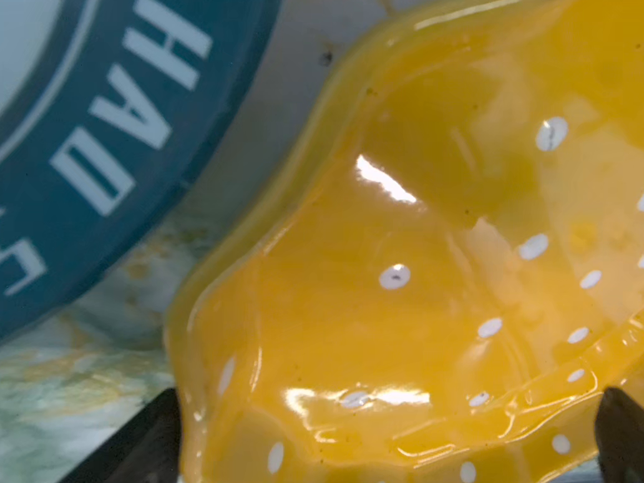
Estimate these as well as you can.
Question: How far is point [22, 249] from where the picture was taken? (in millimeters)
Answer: 71 mm

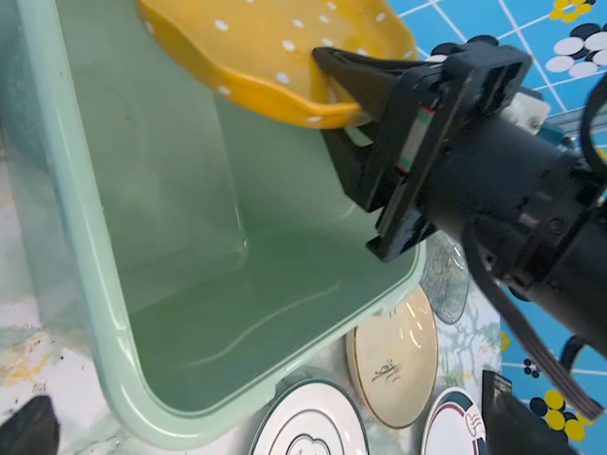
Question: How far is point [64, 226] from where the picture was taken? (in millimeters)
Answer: 185 mm

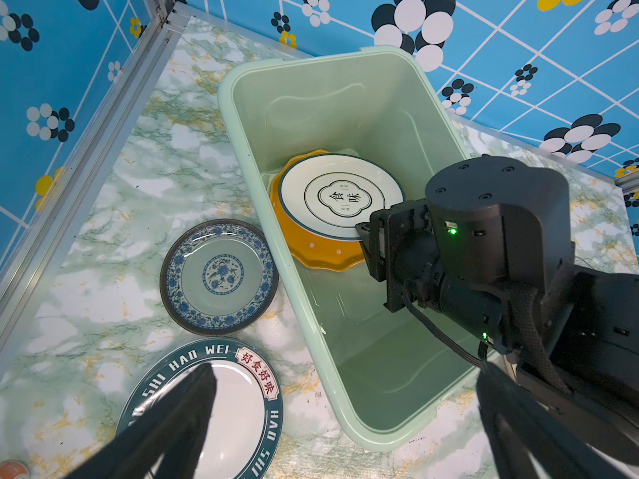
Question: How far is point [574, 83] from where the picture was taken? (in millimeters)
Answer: 493 mm

